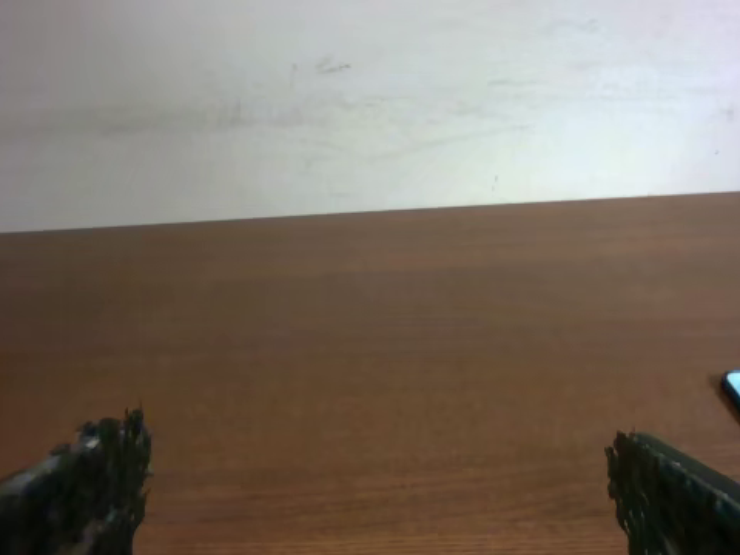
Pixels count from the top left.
camera distance: the point at column 424, row 111 less than the point at column 296, row 412? Answer yes or no. -> no
How far off is the point at column 241, row 460 from the point at column 424, row 111 (cm)? Just the number. -> 41.8
I want the one farther from the camera, the point at column 128, row 221 or the point at column 241, row 460. -> point at column 128, row 221
Find the distance between the point at column 210, row 267 and the camera. Measure in cm. Just the number. -> 53.3
From where this photo was taken, how far away is the point at column 671, row 144 (cm)? Just the number. -> 57.4
For this image, determine the depth of the point at column 426, row 47. Measure in cm. Just the number. -> 53.1
